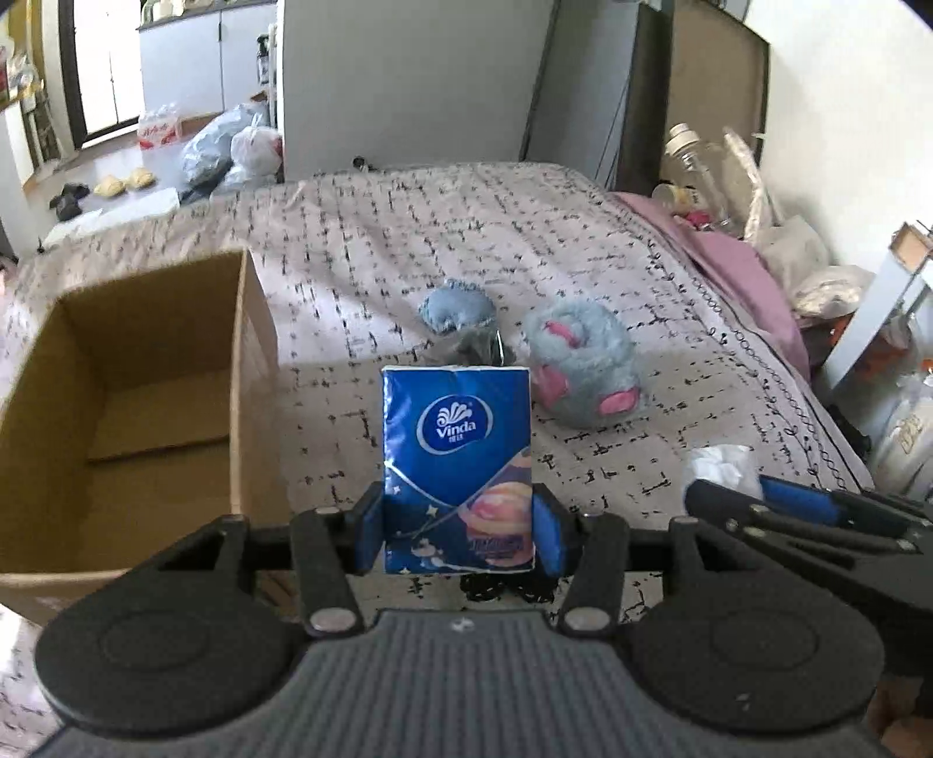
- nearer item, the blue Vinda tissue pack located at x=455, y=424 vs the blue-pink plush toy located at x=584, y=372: blue Vinda tissue pack
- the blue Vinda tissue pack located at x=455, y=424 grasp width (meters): 0.048
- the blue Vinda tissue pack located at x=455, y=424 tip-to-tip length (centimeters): 6.8
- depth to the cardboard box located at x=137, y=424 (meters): 0.247
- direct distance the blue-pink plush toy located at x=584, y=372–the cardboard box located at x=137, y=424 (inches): 12.3
